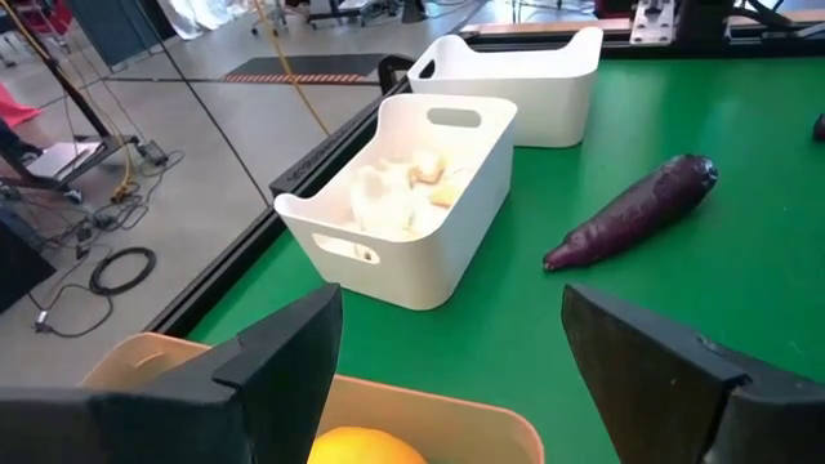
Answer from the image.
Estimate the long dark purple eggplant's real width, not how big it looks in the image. 1.5in
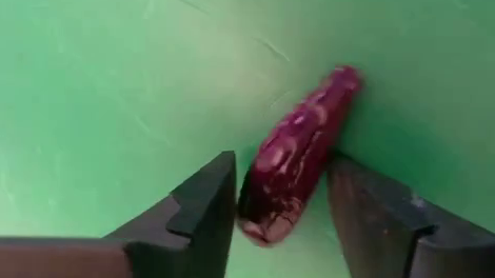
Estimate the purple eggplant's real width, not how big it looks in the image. 0.7in
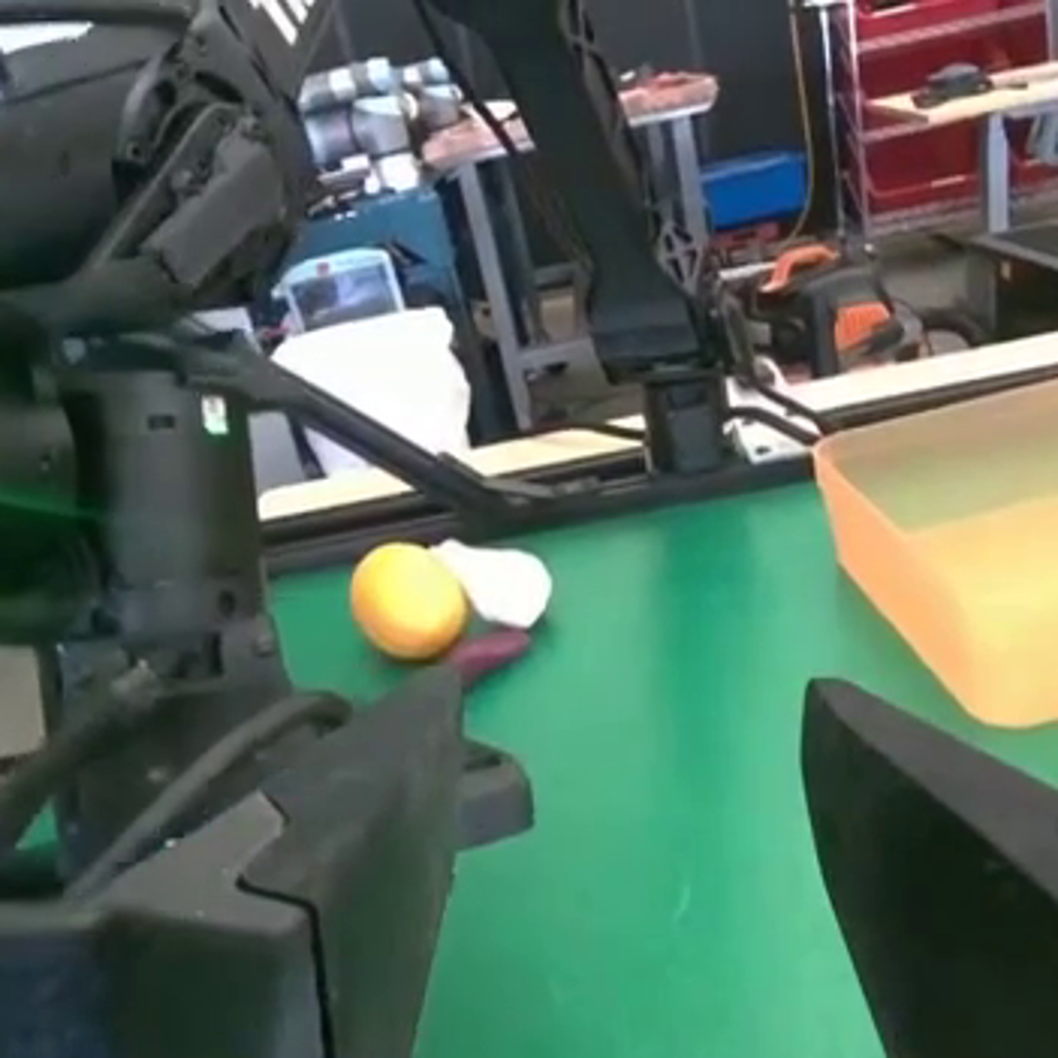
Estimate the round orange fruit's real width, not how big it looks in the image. 2.7in
